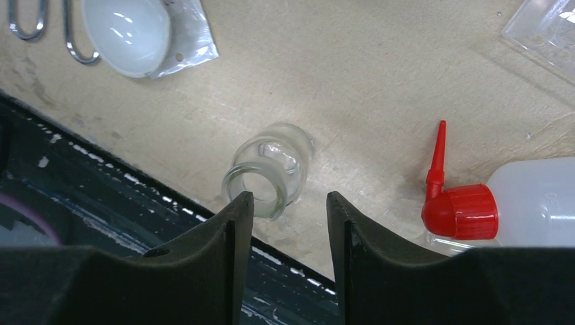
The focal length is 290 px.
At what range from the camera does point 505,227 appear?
0.535 ft

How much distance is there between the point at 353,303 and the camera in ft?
0.279

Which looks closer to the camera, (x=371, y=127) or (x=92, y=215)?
(x=371, y=127)

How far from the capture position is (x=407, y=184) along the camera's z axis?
0.214 metres

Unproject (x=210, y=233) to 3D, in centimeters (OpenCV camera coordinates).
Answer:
(-2.5, 2.1, 9.0)

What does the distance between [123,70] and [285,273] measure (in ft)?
0.665

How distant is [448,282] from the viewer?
4.0cm

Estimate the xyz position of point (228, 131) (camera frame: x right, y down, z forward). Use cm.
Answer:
(-4.9, -2.7, 22.4)

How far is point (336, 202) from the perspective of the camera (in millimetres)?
125

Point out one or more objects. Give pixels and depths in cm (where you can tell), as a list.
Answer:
- red cap [461,212]: 17.0 cm
- tiny clear glass jar [268,172]

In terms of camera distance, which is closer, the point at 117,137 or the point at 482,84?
the point at 482,84

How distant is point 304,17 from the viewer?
189 mm

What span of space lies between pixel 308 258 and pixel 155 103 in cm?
17.7

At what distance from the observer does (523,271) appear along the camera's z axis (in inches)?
1.27

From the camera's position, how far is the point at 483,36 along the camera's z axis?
17.5 centimetres

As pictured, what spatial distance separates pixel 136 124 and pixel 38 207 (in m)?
0.139

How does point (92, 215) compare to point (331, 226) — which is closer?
point (331, 226)

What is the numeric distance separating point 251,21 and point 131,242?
0.722ft
